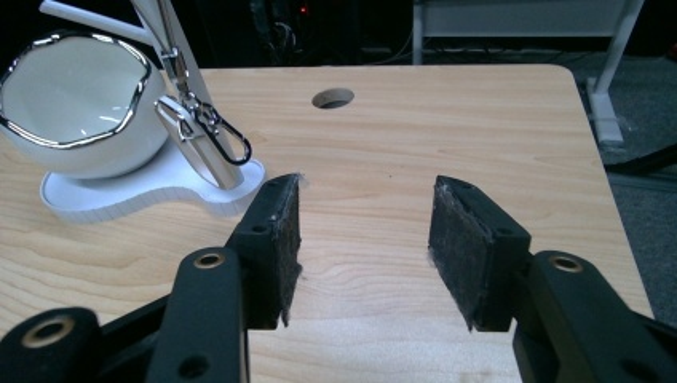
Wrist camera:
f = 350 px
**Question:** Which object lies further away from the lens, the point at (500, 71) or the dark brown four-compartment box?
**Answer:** I don't see any dark brown four-compartment box in this image.

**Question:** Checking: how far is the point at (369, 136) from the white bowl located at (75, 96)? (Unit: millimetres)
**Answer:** 287 mm

